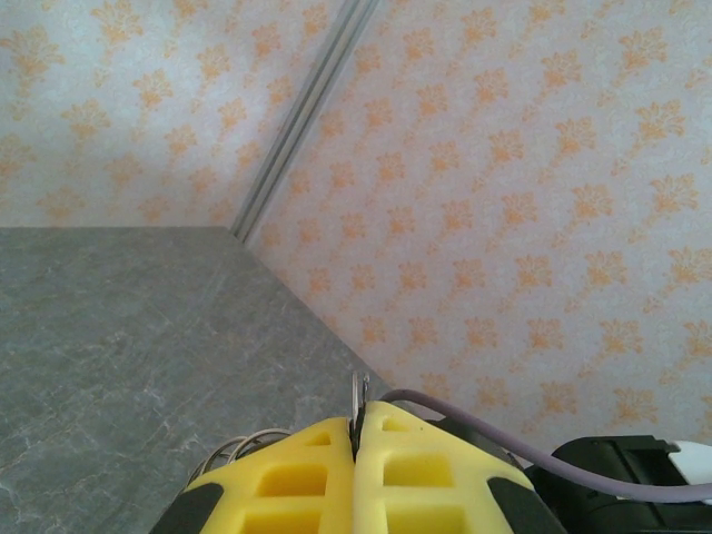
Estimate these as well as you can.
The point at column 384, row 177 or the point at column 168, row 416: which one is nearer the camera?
point at column 168, row 416
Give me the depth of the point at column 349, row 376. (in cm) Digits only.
68.1
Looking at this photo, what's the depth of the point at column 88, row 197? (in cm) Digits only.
60.9
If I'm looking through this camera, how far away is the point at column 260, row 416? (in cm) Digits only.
51.7
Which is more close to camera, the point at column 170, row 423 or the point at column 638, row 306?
point at column 170, row 423
